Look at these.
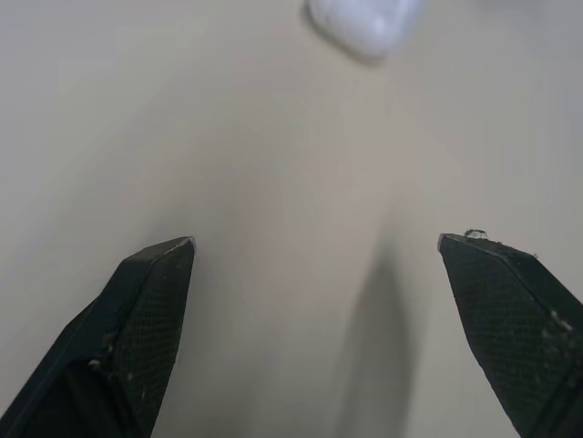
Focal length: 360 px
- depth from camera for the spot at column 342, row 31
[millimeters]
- 171 millimetres
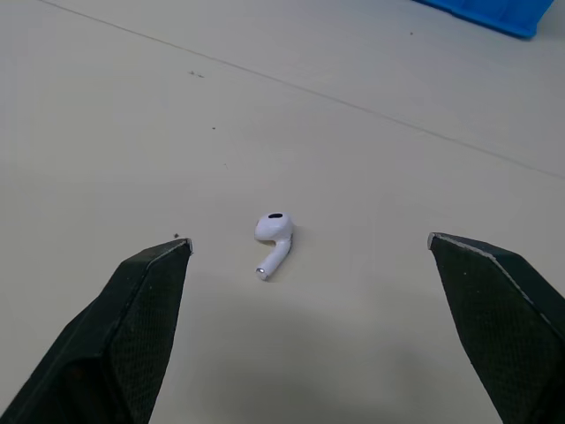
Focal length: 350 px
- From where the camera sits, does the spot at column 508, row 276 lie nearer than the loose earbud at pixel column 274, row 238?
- Yep
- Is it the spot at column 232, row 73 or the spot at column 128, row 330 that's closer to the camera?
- The spot at column 128, row 330
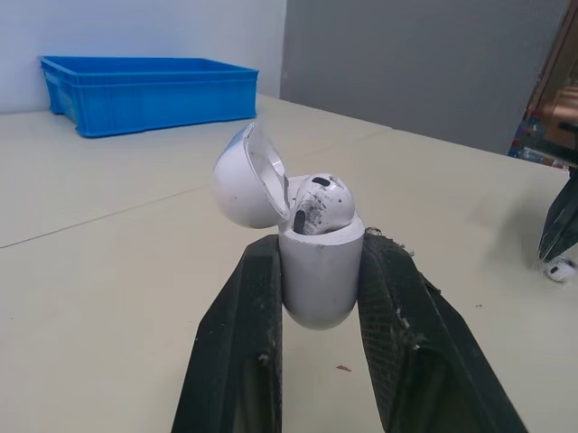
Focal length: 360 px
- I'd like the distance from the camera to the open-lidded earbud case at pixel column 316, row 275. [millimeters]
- 78 millimetres
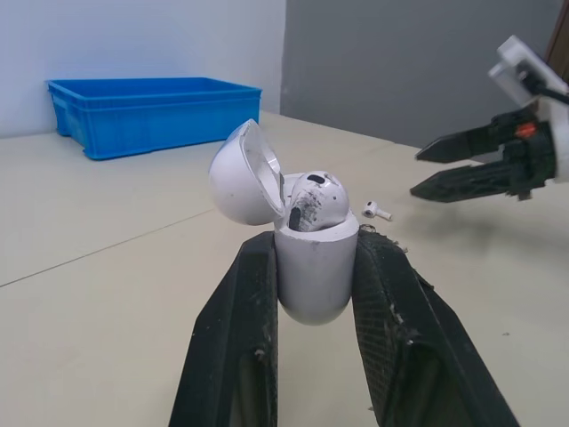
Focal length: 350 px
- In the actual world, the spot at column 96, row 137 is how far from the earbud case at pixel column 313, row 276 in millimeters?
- 480 millimetres
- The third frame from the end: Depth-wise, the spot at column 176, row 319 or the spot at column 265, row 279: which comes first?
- The spot at column 176, row 319
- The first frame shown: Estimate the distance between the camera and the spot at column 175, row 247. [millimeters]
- 87 millimetres
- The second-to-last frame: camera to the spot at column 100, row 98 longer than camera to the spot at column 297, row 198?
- Yep
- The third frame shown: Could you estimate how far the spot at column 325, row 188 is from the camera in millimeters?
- 78 millimetres
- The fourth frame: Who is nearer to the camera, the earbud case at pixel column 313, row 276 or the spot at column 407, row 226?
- The earbud case at pixel column 313, row 276
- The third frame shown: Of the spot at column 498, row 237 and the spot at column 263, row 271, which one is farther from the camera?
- The spot at column 498, row 237
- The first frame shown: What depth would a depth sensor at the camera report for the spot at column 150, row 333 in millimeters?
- 70 millimetres
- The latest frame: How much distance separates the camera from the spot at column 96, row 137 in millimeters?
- 465 millimetres
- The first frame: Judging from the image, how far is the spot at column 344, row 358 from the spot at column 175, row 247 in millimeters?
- 63 millimetres
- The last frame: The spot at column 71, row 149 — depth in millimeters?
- 511 millimetres
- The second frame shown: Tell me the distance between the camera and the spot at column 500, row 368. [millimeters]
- 70 millimetres
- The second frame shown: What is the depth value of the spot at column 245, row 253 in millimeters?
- 164 millimetres
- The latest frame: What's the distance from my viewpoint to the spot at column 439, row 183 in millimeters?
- 296 millimetres
